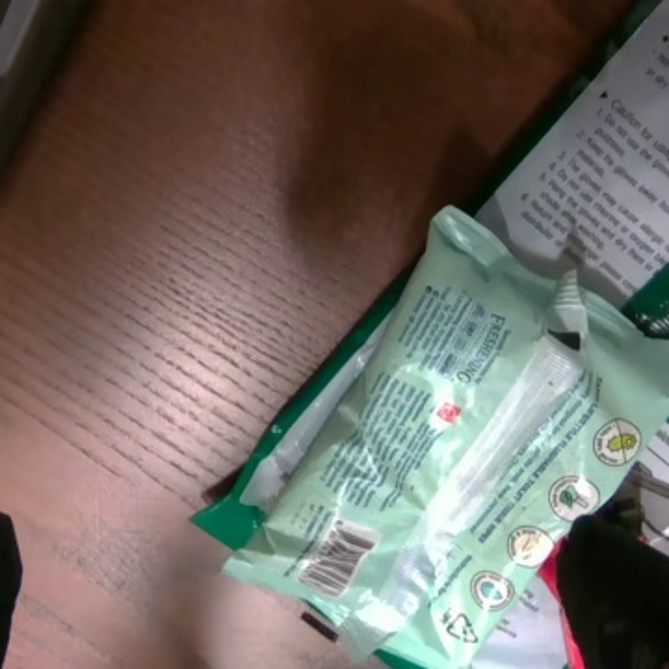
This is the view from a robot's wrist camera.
**How far forward is the pale green pack @ <511, 398>, measured from the fingertips along where the gripper points?**
approximately 6.5 centimeters

**For the pale green pack @ <511, 398>, what's the left/right correction for the gripper?**
right 6.1 centimeters

